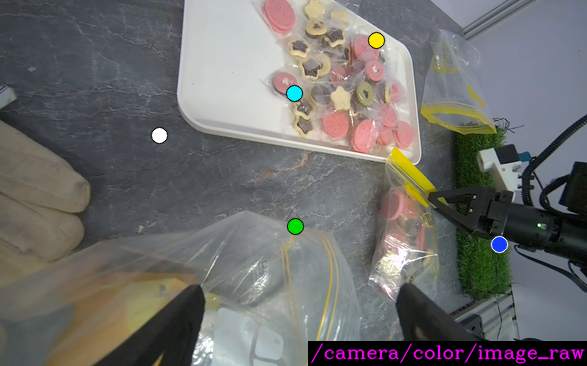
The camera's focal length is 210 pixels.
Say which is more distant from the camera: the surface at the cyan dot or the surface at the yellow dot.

The surface at the yellow dot

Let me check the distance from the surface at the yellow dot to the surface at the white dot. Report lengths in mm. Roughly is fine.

Roughly 382 mm

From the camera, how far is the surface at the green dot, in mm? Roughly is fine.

Roughly 259 mm

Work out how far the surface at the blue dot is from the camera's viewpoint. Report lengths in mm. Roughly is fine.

Roughly 456 mm

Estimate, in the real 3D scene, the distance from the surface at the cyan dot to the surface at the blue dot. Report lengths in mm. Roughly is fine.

Roughly 545 mm

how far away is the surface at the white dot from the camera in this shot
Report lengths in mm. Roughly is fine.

Roughly 200 mm

